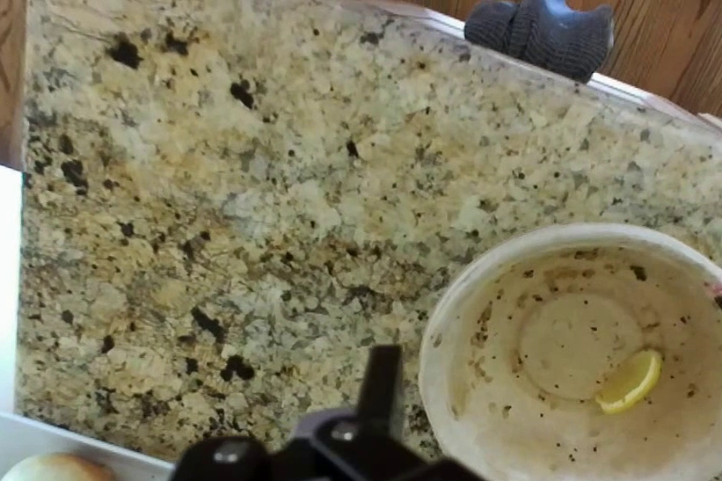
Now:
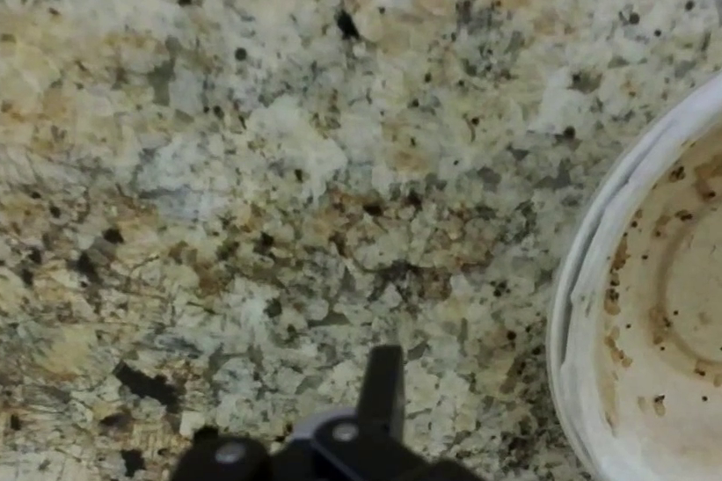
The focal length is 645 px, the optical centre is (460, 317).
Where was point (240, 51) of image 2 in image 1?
[291, 151]
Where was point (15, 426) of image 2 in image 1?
[132, 328]
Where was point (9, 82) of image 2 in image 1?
[167, 144]
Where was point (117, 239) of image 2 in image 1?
[207, 238]
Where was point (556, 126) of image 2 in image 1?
[467, 227]
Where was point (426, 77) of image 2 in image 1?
[393, 185]
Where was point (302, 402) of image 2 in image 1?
[293, 355]
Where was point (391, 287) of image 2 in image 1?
[356, 299]
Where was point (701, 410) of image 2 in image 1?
[537, 421]
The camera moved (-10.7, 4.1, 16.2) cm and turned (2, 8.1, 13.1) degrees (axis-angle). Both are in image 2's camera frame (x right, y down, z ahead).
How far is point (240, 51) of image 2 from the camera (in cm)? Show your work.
In image 1: (291, 151)
Lens distortion: small
Without the rotation = (291, 151) rotated by (-2, -8.1, -13.1) degrees = (159, 222)
Parallax in y = 222 − 51 = 171 px
Pixels from centre = 222 − 317 = -95 px
Depth = (focal length × move down − pixels from centre × move ahead) ÷ parallax = (645 × 4.1 − (-95) × 16.2) ÷ 171 = (2644.5 − (-1539)) ÷ 171 = 4183.5 ÷ 171 = 24.5 cm
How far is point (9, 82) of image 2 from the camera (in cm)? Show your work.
In image 1: (167, 144)
Lens distortion: small
Without the rotation = (167, 144) rotated by (-2, -8.1, -13.1) degrees = (19, 241)
Parallax in y = 241 − 82 = 159 px
Pixels from centre = 241 − 317 = -76 px
Depth = (focal length × move down − pixels from centre × move ahead) ÷ parallax = (645 × 4.1 − (-76) × 16.2) ÷ 159 = (2644.5 − (-1231.2)) ÷ 159 = 3875.7 ÷ 159 = 24.4 cm
